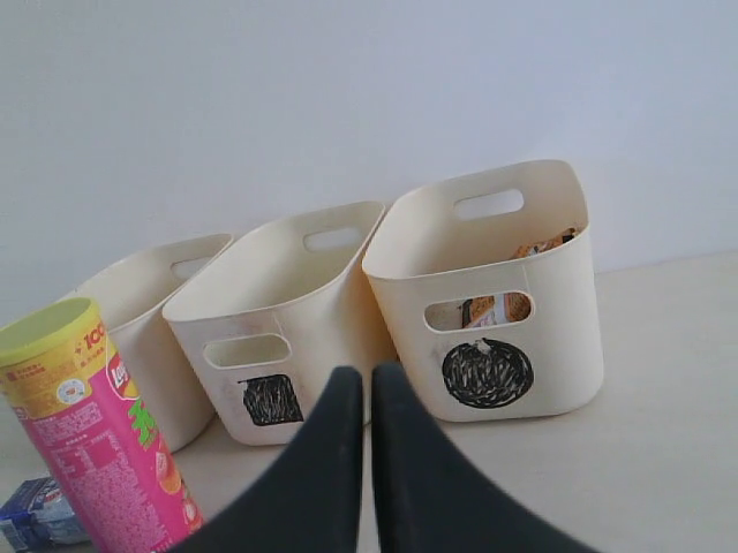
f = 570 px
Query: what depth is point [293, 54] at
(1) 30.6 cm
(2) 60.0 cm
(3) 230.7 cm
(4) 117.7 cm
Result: 2
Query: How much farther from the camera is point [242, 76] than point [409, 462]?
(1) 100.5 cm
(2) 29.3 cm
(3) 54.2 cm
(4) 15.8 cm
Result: 3
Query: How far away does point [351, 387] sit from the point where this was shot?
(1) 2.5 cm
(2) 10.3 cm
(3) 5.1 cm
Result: 2
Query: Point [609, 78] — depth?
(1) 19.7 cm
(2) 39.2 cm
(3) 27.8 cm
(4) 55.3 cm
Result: 4
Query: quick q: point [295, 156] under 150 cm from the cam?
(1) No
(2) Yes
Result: 2
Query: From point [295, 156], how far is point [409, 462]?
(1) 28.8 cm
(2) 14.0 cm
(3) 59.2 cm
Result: 3
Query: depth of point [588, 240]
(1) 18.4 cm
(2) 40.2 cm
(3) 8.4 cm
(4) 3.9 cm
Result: 2
